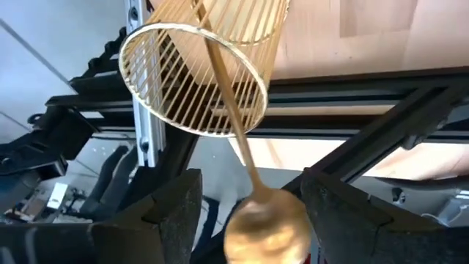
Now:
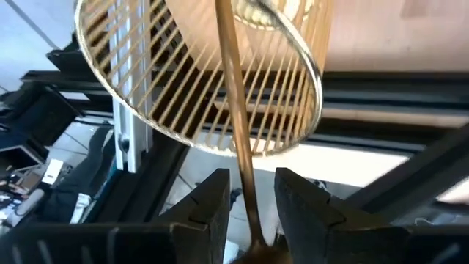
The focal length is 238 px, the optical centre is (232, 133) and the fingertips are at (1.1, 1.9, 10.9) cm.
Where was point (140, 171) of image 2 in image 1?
[158, 165]
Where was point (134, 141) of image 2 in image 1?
[152, 142]
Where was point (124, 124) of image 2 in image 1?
[144, 130]
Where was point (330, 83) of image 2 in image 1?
[294, 88]
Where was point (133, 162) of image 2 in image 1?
[152, 158]
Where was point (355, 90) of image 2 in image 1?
[317, 91]
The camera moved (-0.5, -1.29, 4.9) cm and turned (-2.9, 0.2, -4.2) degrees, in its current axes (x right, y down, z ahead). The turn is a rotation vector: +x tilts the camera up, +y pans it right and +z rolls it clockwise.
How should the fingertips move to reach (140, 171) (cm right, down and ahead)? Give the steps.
In image 1: (158, 165)
Lens distortion: small
With the camera's turn undone = (158, 165) rotated by (2.9, -0.2, 4.2) degrees = (156, 147)
Parallax in y = 147 - 171 = -24 px
Pixels from centre = 147 - 133 = 14 px
Depth = (focal length × move down - pixels from centre × move ahead) / parallax = (238 × (-1.29) - 14 × 4.9) / (-24) = (-307.02 - 68.6) / (-24) = -375.62 / (-24) = 15.7 cm
Right of the camera = (x - centre x) × depth / focal length = (140 - 232) × 15.7 / 238 = -6.1 cm
Down from the camera = (y - centre y) × depth / focal length = (171 - 133) × 15.7 / 238 = 2.5 cm
From the fingertips = (right, down, depth) - fingertips = (-6.1, 2.5, 15.7) - (1.1, 1.9, 10.9) = (-7.2, 0.6, 4.8) cm
Would closing now pinch that exact spot? no
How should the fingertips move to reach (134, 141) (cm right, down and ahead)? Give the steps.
In image 1: (152, 142)
Lens distortion: small
With the camera's turn undone = (152, 142) rotated by (2.9, -0.2, 4.2) degrees = (151, 124)
Parallax in x = 151 - 134 = 17 px
Pixels from centre = 151 - 232 = -81 px
Depth = (focal length × move right - pixels from centre × move ahead) / parallax = (238 × (-0.5) - (-81) × 4.9) / 17 = (-119 - (-396.9)) / 17 = 277.9 / 17 = 16.3 cm
Right of the camera = (x - centre x) × depth / focal length = (134 - 232) × 16.3 / 238 = -6.7 cm
Down from the camera = (y - centre y) × depth / focal length = (141 - 133) × 16.3 / 238 = 0.5 cm
From the fingertips = (right, down, depth) - fingertips = (-6.7, 0.5, 16.3) - (1.1, 1.9, 10.9) = (-7.8, -1.4, 5.4) cm
Would closing now pinch that exact spot? no
